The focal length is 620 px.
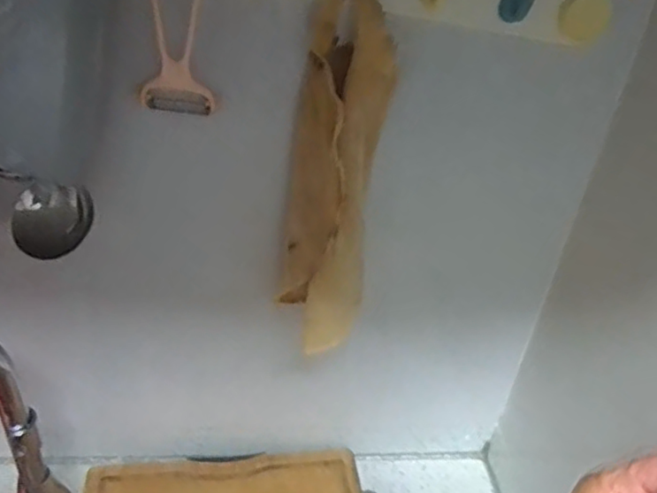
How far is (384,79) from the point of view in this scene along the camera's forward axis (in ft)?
1.613

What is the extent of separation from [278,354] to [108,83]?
383 mm

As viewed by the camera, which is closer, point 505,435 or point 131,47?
point 131,47

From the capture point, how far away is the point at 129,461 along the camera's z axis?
0.758 meters

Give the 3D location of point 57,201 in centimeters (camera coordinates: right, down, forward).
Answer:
(-22.5, -3.7, 51.5)

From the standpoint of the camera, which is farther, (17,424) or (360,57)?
(17,424)

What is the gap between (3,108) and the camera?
0.494 m

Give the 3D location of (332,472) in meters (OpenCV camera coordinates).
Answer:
(0.005, 0.271, 0.748)

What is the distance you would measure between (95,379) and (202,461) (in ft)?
0.530

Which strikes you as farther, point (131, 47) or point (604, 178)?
point (604, 178)

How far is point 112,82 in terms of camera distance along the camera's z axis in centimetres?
49.9

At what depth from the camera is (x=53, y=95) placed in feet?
1.610

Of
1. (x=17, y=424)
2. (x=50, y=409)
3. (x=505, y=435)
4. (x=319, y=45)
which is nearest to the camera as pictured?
(x=319, y=45)

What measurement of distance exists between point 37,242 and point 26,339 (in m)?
0.226

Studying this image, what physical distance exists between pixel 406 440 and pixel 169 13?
1.929 feet

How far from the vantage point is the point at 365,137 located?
0.512 meters

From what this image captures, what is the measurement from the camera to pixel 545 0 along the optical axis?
48.4cm

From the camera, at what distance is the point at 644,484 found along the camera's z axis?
0.304 metres

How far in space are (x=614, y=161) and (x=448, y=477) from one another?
455mm

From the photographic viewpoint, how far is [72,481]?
748mm

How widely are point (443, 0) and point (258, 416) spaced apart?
1.732 ft

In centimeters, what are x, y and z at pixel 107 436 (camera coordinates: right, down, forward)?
(-26.9, 23.1, 75.6)

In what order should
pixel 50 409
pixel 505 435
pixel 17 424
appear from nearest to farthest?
pixel 17 424 < pixel 50 409 < pixel 505 435
